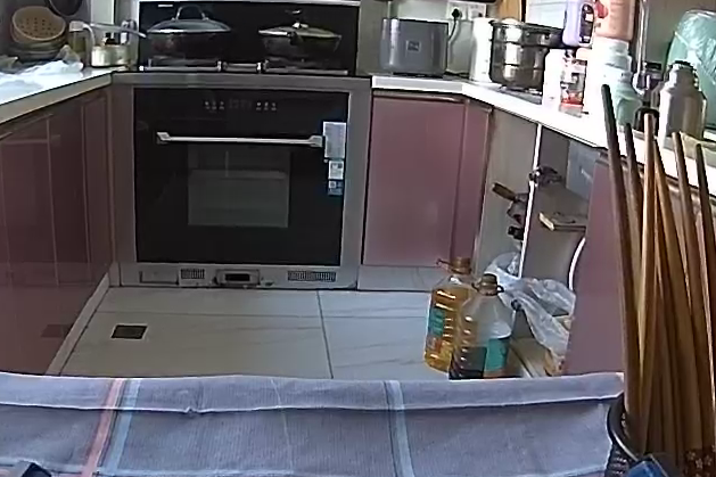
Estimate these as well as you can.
Input: Ignore everything else; how wide is the oven at (241, 175)? [feet] Round it.
Output: 3 ft.
